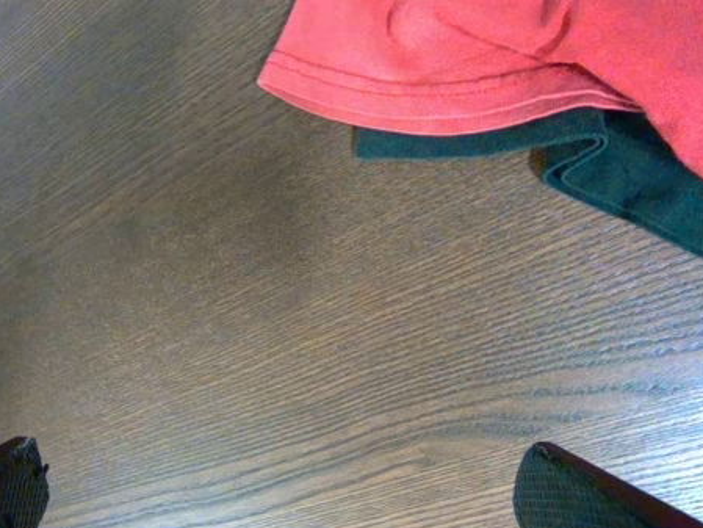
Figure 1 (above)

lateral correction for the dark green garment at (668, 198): right
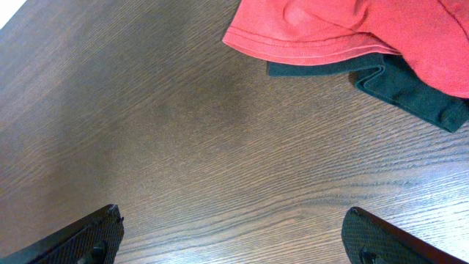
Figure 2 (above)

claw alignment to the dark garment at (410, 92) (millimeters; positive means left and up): -138, 22
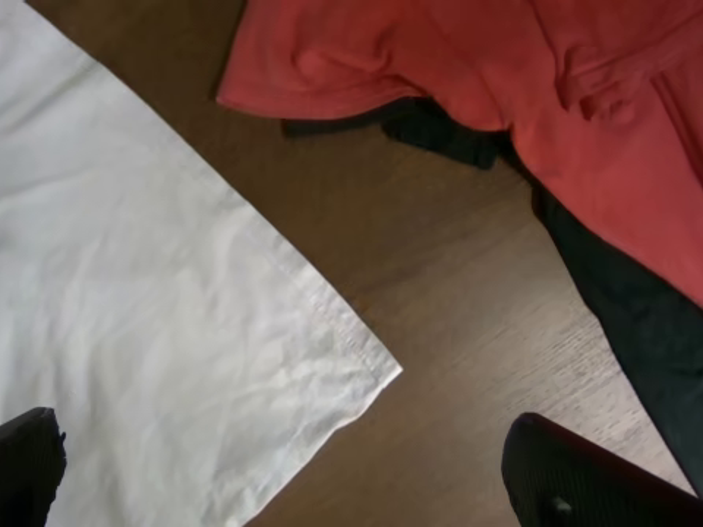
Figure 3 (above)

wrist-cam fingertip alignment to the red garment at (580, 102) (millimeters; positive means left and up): -208, 35
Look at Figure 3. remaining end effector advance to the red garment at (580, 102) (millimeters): 279
